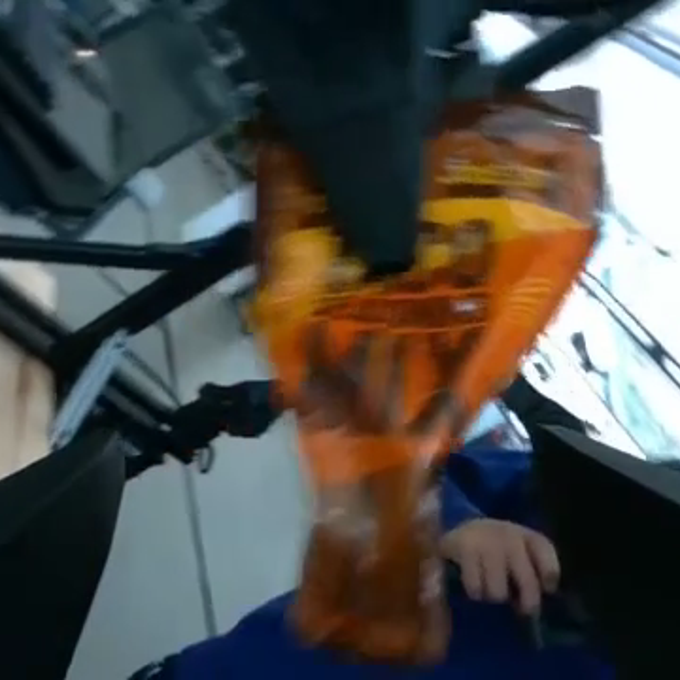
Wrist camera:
(1) Say whether the arm needs to shift left or right to align with the orange taco-seasoning packet.
Solution: right
(2) Would a 3 cm advance of the TCP along its approach vector fall short of the orange taco-seasoning packet? (yes/no)
Solution: no
